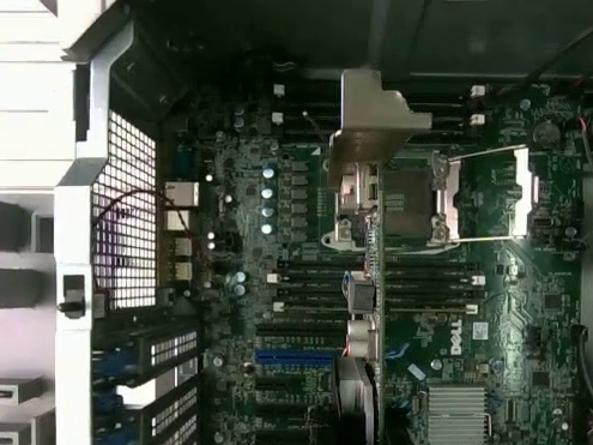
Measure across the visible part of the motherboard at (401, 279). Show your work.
Physical size ≈ 29.0 cm
Edge pixels: (192, 279), (579, 279)
Size in pixels = 579 - 192 = 387 px
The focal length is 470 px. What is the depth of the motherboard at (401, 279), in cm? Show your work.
Depth = focal length * physical size / size in pixels = 470 * 29.0 / 387 = 35.2 cm
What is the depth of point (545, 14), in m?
0.262
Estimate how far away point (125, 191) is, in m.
0.268
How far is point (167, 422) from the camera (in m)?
0.290
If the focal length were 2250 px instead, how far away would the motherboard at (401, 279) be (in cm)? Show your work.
Depth = focal length * physical size / size in pixels = 2250 * 29.0 / 387 = 168.6 cm
